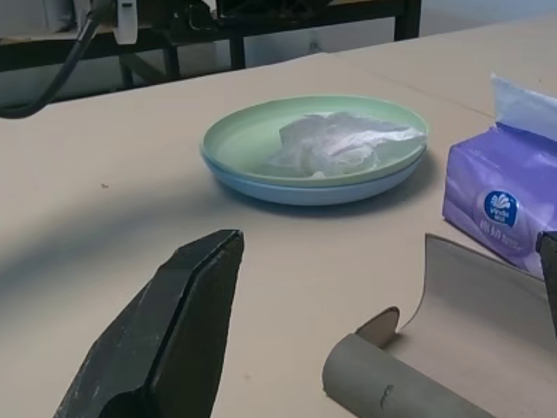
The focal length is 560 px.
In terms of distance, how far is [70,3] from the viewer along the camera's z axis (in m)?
0.32

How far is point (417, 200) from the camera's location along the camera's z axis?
1.369 ft

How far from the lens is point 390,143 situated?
1.331 feet

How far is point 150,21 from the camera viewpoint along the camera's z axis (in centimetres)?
33.1

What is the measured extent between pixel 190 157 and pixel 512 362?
1.073 feet

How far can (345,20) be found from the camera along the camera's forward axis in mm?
1361

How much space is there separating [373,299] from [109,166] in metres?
0.28

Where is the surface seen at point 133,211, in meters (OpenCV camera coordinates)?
(-0.104, 0.002, 0.415)

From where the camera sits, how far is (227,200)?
1.399 feet

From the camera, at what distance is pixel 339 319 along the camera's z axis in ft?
0.99

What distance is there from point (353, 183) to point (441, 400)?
0.629 ft

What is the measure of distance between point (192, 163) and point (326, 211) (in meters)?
0.14

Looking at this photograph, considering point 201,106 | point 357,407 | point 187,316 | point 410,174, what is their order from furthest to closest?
point 201,106 > point 410,174 > point 357,407 > point 187,316

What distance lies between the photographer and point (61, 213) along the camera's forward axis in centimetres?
41.7

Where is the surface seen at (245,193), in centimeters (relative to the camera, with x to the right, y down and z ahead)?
(-2.3, -1.2, 42.2)

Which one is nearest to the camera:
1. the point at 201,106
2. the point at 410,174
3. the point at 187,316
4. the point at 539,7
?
the point at 187,316

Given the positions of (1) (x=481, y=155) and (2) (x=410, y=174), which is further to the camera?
(2) (x=410, y=174)

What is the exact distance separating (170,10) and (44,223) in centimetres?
17.7

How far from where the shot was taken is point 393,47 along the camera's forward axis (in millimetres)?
848

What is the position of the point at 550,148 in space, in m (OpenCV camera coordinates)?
(0.171, -0.038, 0.335)

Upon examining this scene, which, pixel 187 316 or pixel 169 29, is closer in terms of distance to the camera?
pixel 187 316

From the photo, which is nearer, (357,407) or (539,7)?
(357,407)
